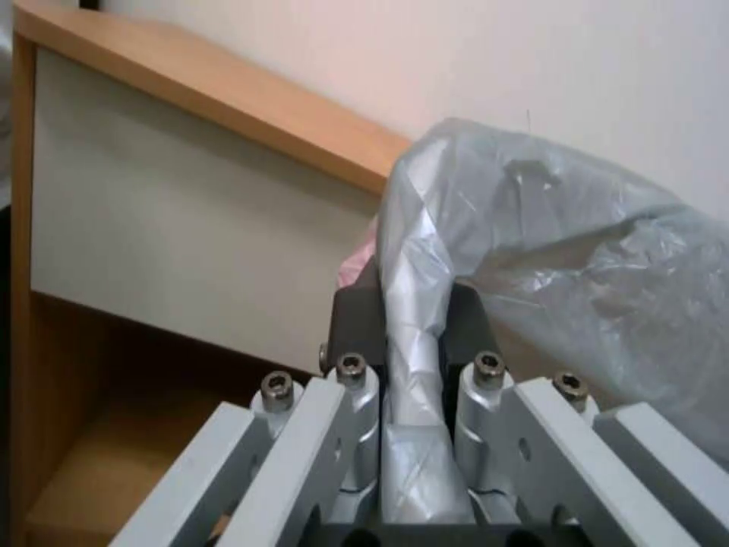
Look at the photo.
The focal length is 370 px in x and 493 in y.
Q1. Compute the depth of point <359, 95> in camera coordinates.
A1. 591 mm.

Q2. Next: depth of point <326, 179> minus depth of point <506, 146>.
A2. 168 mm.

Q3. How far away does point <122, 268> sit from the point where this was shot?
A3. 296 mm.

Q4. Measure how far point <236, 23> and point <506, 146> are from each other.
A4. 532 mm.

Q5. Where along the depth axis is point <236, 23>, counting from the camera?
A5. 537 mm.

